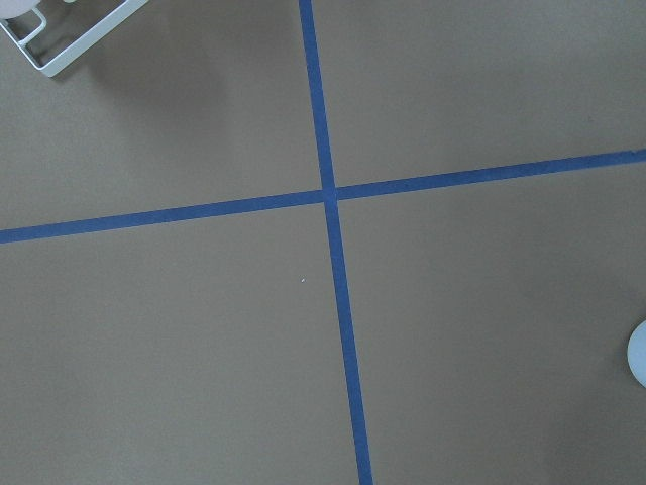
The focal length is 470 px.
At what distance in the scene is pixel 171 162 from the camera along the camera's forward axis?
0.363 meters

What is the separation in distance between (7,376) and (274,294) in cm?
21.4

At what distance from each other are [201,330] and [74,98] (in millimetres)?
207

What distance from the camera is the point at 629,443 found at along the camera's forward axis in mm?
347

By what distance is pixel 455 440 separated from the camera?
35.0 centimetres

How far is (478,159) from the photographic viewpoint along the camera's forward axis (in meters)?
0.359

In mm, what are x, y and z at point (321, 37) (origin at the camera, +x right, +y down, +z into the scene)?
(-2, -161, 365)

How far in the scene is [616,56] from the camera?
1.184 ft

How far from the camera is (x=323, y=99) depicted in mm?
363

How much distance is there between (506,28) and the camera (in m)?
0.363

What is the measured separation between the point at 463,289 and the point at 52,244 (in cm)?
31.7

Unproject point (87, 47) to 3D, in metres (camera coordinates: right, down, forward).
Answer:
(-0.186, -0.155, 0.368)

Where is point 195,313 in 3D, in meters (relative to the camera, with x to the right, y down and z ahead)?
(-0.098, 0.052, 0.357)

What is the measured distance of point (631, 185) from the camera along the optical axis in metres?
0.356

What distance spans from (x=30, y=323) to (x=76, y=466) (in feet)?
0.373

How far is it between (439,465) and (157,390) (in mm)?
219

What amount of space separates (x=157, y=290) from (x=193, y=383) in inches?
2.97

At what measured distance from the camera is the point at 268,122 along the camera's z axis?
36.3 cm
